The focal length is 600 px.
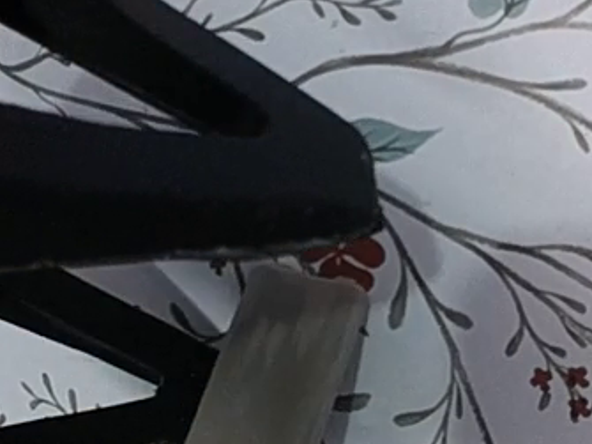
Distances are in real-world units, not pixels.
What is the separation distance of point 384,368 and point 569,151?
5.1 centimetres

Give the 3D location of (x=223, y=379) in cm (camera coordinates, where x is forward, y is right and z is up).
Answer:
(10.3, -1.3, -2.8)

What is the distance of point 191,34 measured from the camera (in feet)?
0.232

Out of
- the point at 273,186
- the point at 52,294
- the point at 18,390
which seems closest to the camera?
the point at 273,186

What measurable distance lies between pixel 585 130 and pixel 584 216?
0.048ft

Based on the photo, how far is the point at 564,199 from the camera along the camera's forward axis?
0.310 ft

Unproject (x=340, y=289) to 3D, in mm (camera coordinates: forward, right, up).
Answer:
(106, 8, -12)

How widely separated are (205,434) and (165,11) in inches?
2.73

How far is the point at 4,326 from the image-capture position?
0.506 feet

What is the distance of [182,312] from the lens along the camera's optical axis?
0.127m

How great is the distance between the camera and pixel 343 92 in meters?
0.112

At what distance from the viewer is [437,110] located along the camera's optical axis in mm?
104

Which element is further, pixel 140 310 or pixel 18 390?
pixel 18 390

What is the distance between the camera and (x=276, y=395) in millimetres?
98

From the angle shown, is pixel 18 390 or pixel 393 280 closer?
pixel 393 280

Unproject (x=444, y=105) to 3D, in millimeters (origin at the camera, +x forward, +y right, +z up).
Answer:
(104, 26, 21)

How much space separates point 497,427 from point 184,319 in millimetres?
68

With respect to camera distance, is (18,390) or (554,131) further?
(18,390)

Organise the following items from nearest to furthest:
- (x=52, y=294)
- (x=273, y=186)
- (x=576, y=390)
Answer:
1. (x=273, y=186)
2. (x=576, y=390)
3. (x=52, y=294)

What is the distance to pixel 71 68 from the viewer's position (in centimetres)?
14.4

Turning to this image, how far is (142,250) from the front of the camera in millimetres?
55
